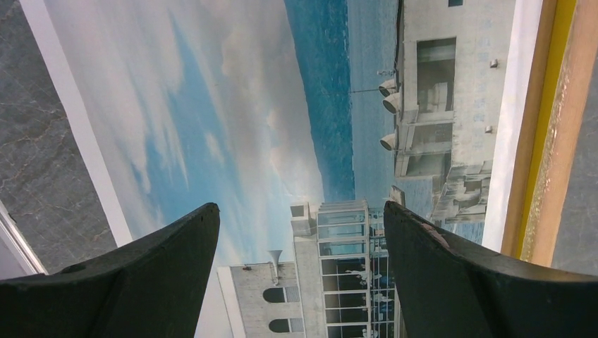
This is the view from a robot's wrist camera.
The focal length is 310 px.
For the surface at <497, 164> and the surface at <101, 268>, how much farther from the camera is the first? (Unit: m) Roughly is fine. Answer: ~0.14 m
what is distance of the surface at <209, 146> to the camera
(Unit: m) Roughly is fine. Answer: ~0.21 m
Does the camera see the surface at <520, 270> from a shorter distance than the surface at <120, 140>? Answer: yes
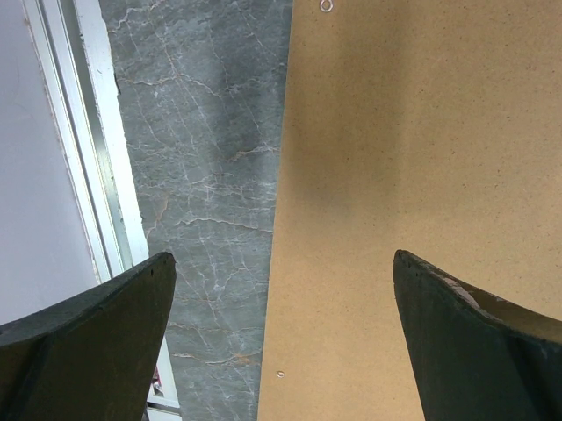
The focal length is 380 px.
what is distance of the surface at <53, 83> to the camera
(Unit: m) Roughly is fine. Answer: ~0.24 m
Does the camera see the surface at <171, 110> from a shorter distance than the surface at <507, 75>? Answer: no
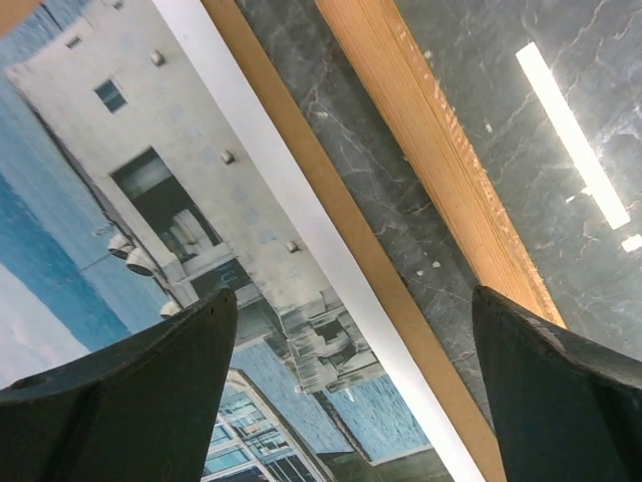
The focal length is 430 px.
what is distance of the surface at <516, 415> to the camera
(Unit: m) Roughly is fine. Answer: ~0.10 m
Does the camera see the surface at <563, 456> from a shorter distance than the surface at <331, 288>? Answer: yes
